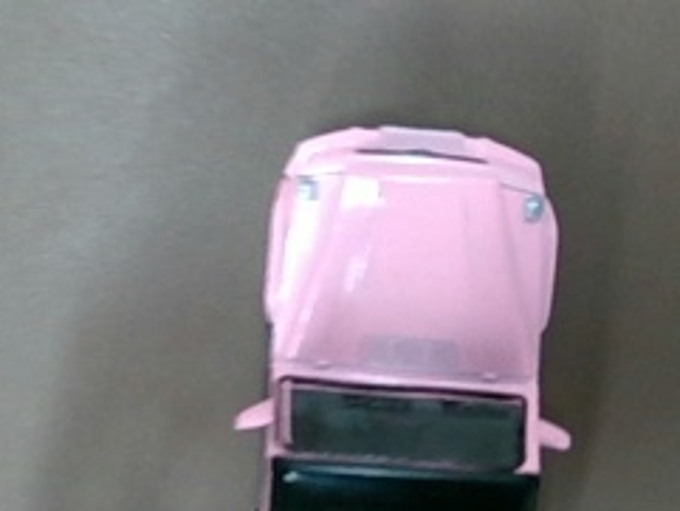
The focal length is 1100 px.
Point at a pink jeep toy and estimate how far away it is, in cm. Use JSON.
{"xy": [410, 235], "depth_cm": 18.1}
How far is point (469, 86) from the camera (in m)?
0.21
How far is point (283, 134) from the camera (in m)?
0.21
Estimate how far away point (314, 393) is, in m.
0.17
